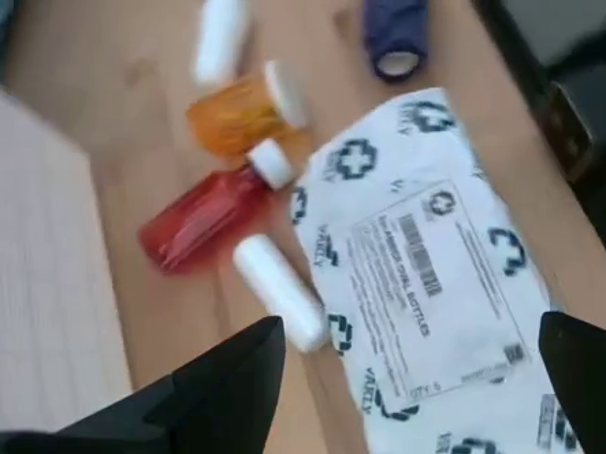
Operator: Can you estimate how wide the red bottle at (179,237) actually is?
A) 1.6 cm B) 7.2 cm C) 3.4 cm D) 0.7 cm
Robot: C
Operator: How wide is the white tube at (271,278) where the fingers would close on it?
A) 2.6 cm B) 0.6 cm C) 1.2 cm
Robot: A
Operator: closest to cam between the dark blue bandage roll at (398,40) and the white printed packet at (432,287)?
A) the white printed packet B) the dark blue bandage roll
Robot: A
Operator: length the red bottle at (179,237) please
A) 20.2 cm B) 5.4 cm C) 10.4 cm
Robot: C
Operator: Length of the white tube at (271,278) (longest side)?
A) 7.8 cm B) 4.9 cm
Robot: A
